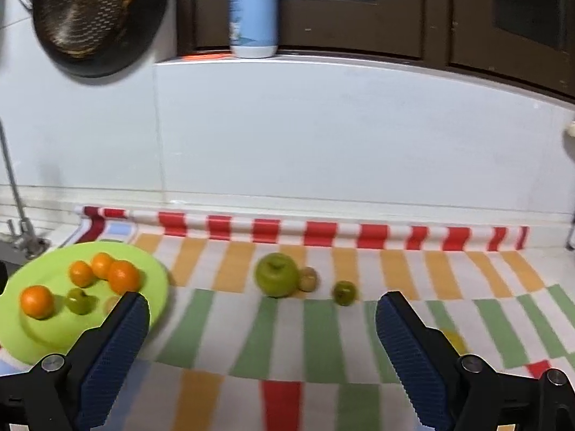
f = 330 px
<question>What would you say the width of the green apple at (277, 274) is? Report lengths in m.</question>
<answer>About 0.047 m</answer>
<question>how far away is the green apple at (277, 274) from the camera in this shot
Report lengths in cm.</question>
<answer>About 34.6 cm</answer>
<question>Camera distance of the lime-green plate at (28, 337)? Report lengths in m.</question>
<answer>About 0.261 m</answer>
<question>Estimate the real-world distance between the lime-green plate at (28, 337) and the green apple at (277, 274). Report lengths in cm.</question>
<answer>About 27.9 cm</answer>
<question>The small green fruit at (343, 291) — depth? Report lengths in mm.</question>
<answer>About 345 mm</answer>
